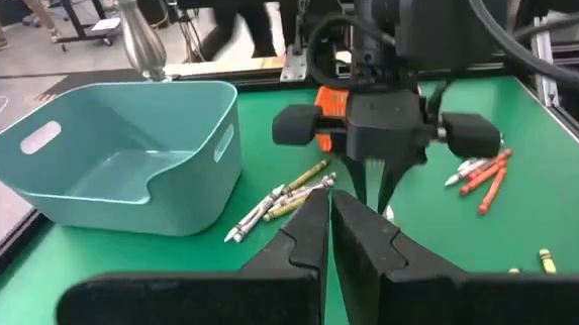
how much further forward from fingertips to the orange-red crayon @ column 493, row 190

approx. 0.247 m

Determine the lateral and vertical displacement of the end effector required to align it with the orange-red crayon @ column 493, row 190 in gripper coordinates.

right: 0.217 m and down: 0.124 m

